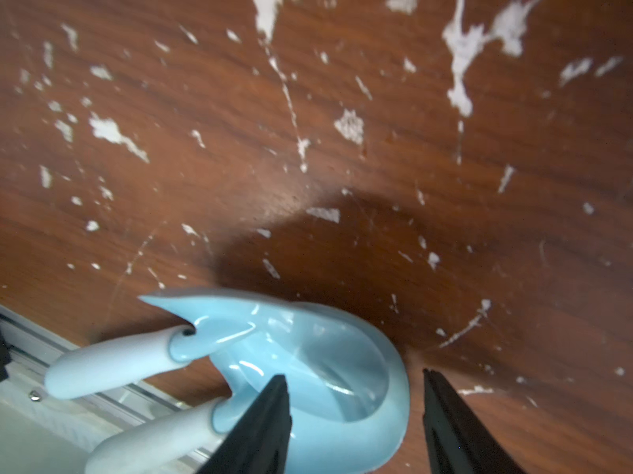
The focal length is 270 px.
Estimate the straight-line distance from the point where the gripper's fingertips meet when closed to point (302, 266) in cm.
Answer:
4.8

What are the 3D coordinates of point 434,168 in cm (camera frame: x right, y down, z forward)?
(3.9, -2.1, 8.5)

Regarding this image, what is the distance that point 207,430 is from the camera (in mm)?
136

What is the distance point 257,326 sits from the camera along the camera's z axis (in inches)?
4.21

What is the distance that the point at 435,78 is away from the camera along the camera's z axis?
77mm

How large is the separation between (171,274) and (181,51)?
93mm

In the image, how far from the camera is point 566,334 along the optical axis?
0.277 ft

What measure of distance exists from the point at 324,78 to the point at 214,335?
0.100 metres

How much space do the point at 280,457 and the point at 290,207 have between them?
7.8cm

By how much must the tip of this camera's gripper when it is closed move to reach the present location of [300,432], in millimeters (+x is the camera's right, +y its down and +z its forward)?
(-20, 32, 29)

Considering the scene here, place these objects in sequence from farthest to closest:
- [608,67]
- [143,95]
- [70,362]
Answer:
[70,362] → [143,95] → [608,67]

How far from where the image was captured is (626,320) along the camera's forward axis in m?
0.077

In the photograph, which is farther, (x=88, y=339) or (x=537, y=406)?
(x=88, y=339)

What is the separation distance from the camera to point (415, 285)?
0.323ft

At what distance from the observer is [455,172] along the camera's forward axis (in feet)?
0.271

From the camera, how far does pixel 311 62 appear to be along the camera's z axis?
89 mm

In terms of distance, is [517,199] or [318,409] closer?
[517,199]

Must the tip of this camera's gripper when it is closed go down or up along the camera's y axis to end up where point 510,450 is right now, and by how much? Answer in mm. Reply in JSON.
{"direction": "down", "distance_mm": 31}

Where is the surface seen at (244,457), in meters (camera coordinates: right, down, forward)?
(-0.016, 0.047, 0.062)

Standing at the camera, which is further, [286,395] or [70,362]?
[70,362]

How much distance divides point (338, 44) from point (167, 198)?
9.4 cm

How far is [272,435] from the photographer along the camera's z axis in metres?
0.077

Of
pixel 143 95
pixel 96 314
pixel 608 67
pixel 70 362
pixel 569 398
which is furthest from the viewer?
pixel 96 314

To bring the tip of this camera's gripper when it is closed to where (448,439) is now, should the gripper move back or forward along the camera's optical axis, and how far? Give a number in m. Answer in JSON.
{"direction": "back", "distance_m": 0.026}

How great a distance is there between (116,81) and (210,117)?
4.5cm

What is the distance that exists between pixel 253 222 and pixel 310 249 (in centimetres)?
2.7

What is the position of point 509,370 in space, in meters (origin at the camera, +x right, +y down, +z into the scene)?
(0.073, 0.047, 0.094)
